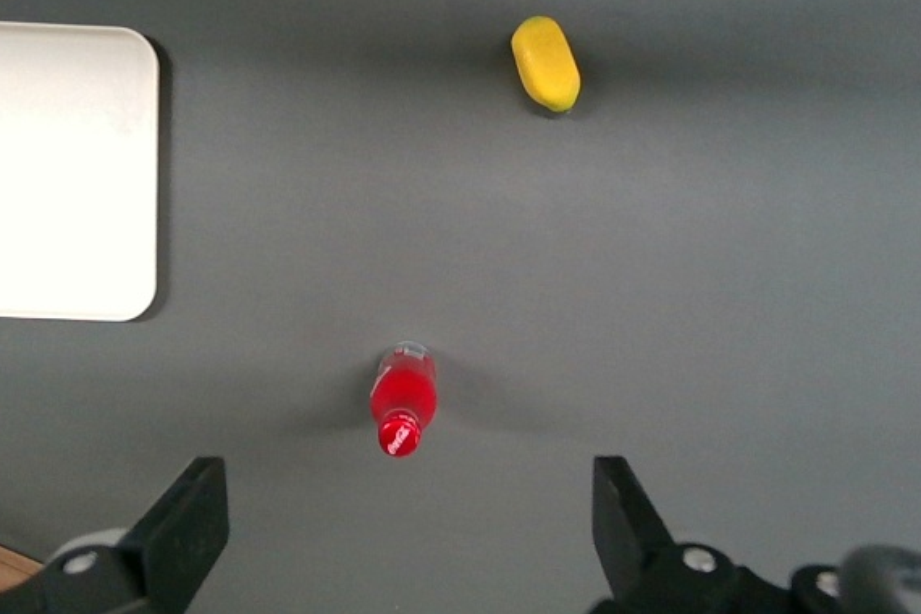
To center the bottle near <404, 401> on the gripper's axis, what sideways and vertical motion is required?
left: 1.9 centimeters / down: 9.0 centimeters
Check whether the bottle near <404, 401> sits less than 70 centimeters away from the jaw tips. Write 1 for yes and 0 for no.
1
